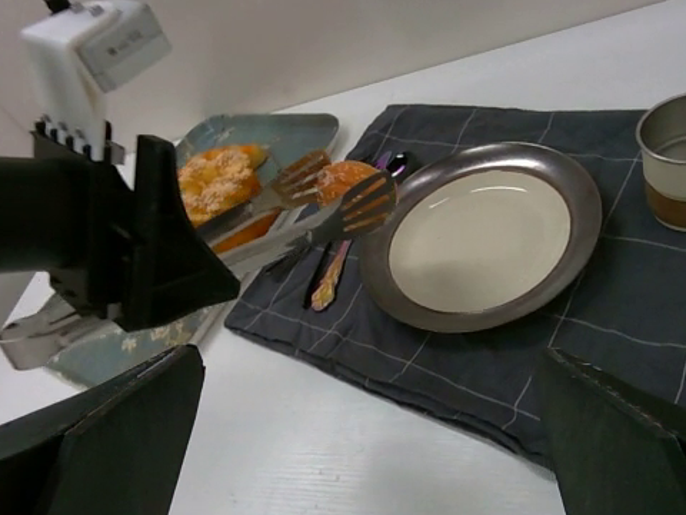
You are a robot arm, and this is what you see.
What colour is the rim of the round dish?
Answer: The rim of the round dish is a metallic grey.
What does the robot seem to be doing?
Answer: Serving food with tongs
Tell me the distance from the viewpoint to the bread at (343, 180).
Answer: The picture puts the bread at (343, 180) at a depth of 40.1 centimetres.
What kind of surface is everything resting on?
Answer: A white tabletop
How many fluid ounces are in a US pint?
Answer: There are 16 US fluid ounces in a US pint.
